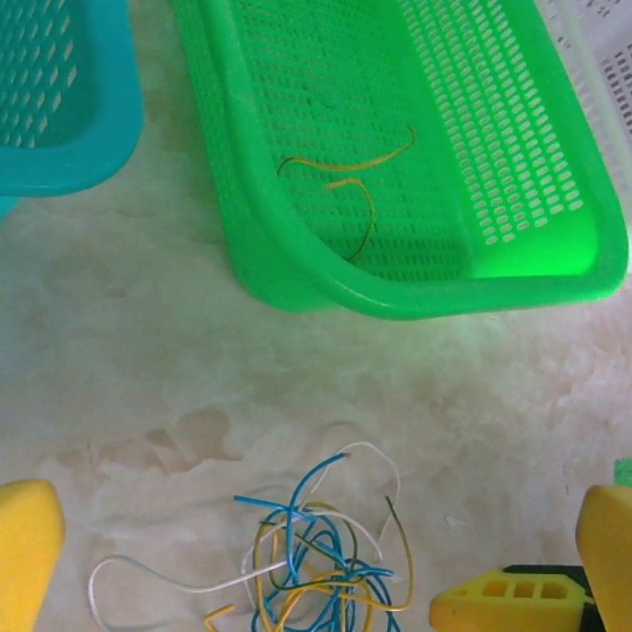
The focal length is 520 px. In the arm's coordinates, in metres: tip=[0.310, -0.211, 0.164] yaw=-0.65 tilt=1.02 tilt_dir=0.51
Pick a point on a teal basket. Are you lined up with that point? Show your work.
Teal basket: pixel (55, 62)
Where the gripper would land if lowered straight down: (117, 536)
Error right in the image ≈ -0.065 m
Error up in the image ≈ 0.145 m
Image right, in the arm's axes = (cos(yaw), sin(yaw)) = (cos(-0.65), sin(-0.65)) = (0.796, -0.605)
Image up, in the arm's axes = (-sin(yaw), cos(yaw)) = (0.605, 0.796)
Move = error right × image right + error up × image up = -0.065 × (0.796, -0.605) + 0.145 × (0.605, 0.796) = (0.036, 0.155) m
Target = tip + move = (0.310, -0.211) + (0.036, 0.155) = (0.346, -0.056) m
Distance to move = √(0.036² + 0.155²) = 0.159 m
Lined up (within 0.02 m)? 0.159 ≥ 0.02, so no
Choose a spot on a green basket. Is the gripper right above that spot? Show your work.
Green basket: pixel (495, 213)
Where the gripper would land if lowered straight down: (117, 536)
Error right in the image ≈ 0.218 m
Error up in the image ≈ 0.222 m
Image right, in the arm's axes = (cos(yaw), sin(yaw)) = (cos(-0.65), sin(-0.65)) = (0.796, -0.605)
Image up, in the arm's axes = (-sin(yaw), cos(yaw)) = (0.605, 0.796)
Move = error right × image right + error up × image up = 0.218 × (0.796, -0.605) + 0.222 × (0.605, 0.796) = (0.308, 0.045) m
Target = tip + move = (0.310, -0.211) + (0.308, 0.045) = (0.618, -0.166) m
Distance to move = √(0.308² + 0.045²) = 0.311 m
Lined up (within 0.02 m)? 0.311 ≥ 0.02, so no
